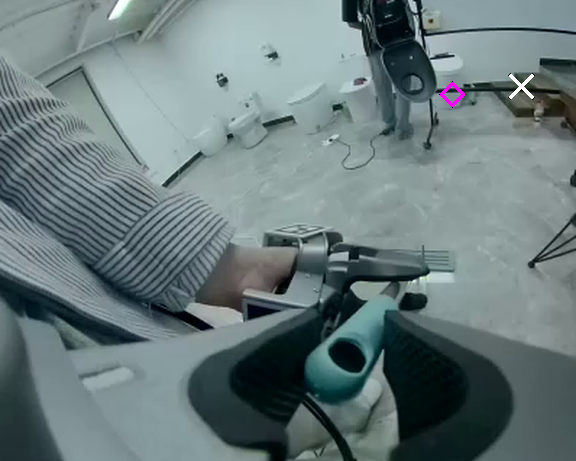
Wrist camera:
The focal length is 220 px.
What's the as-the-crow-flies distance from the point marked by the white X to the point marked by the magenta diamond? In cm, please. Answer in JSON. {"estimate_cm": 101}
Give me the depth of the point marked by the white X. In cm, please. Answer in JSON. {"estimate_cm": 123}
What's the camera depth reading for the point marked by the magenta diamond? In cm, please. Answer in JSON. {"estimate_cm": 159}
